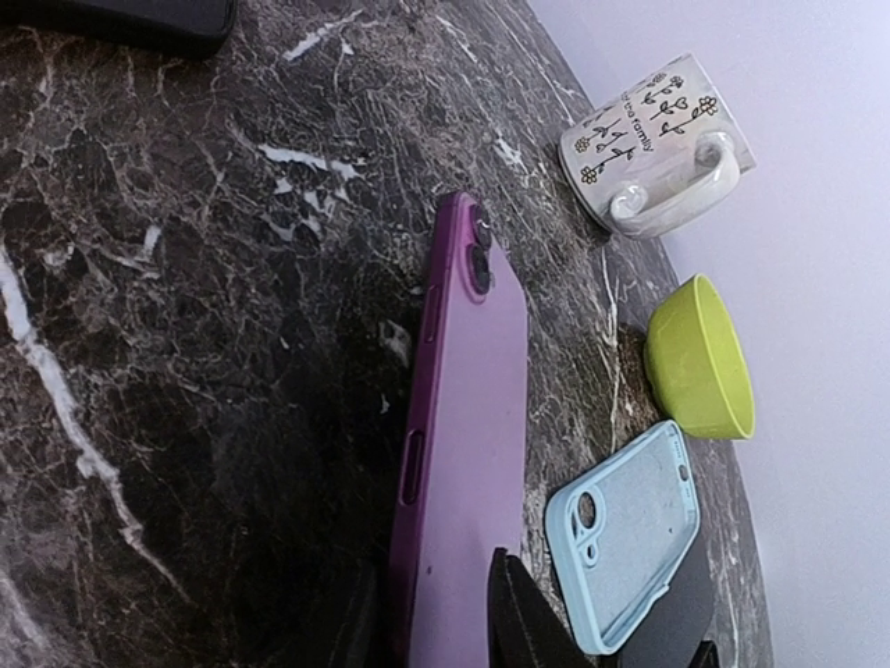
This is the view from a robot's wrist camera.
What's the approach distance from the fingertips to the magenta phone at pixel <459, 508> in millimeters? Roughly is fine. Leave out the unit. 13
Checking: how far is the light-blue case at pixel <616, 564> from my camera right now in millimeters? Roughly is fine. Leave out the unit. 187
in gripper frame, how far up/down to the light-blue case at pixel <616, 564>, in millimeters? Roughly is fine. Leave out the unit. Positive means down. 86
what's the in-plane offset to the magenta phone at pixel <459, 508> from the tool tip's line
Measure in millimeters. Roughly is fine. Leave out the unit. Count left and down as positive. (-6, -9)
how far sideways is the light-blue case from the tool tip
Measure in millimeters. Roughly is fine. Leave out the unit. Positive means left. -83
